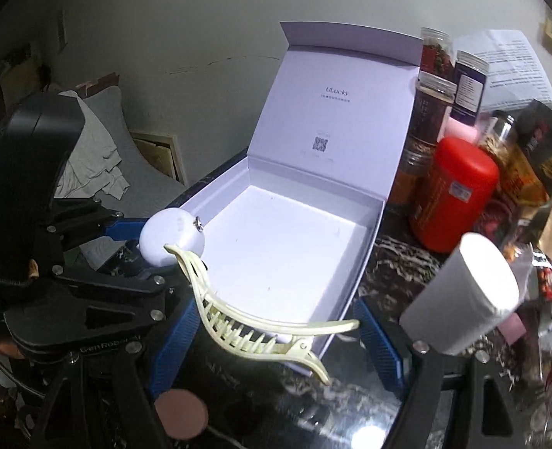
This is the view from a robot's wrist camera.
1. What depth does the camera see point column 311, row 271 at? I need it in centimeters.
28 cm
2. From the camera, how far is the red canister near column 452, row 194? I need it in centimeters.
23 cm
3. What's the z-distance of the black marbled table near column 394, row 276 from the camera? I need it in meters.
0.27 m
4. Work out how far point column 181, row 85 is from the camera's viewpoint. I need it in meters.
0.66 m
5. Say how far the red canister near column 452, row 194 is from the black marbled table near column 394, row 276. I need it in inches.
5 in
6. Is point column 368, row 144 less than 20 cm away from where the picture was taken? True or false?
false
